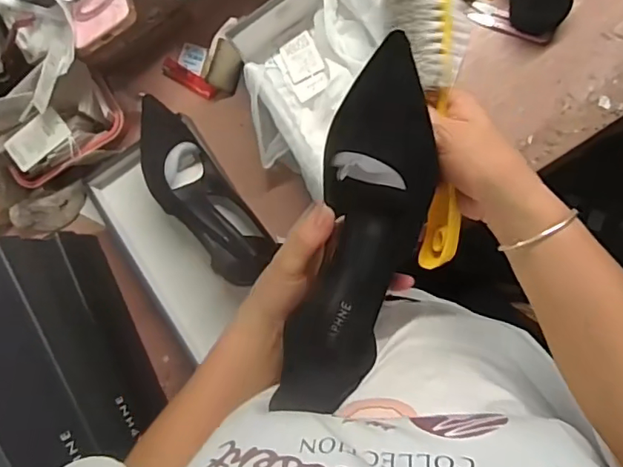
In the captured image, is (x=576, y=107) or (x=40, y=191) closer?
(x=576, y=107)

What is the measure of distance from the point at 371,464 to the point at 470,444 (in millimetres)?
53

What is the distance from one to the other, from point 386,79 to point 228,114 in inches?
15.79

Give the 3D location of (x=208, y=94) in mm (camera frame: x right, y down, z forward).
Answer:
(-136, -183, 692)

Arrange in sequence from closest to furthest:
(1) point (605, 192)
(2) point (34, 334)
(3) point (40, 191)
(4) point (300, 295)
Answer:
(4) point (300, 295) → (2) point (34, 334) → (3) point (40, 191) → (1) point (605, 192)

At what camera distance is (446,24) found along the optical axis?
0.36m

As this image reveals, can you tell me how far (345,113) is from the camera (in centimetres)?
36.1

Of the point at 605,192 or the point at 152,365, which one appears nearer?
the point at 152,365

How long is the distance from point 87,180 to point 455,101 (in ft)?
1.66

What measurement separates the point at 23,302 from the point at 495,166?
47.1 cm

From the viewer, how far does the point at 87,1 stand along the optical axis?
599 mm

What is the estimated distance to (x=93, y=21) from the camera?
22.41 inches

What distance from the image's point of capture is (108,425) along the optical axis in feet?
1.82

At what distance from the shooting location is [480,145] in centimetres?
36.0

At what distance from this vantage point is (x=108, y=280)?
694 millimetres

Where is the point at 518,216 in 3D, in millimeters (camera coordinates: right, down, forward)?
(143, -12, 368)

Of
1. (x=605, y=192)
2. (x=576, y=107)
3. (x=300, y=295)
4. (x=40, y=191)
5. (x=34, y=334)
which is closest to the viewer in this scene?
(x=300, y=295)

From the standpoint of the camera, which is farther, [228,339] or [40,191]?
[40,191]

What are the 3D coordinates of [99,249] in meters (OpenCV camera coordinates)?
(-0.286, 0.022, 0.709)

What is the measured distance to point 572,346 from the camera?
36.8cm

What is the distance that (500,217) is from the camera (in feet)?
1.24

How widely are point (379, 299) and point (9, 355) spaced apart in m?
0.35

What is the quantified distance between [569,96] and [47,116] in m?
0.63
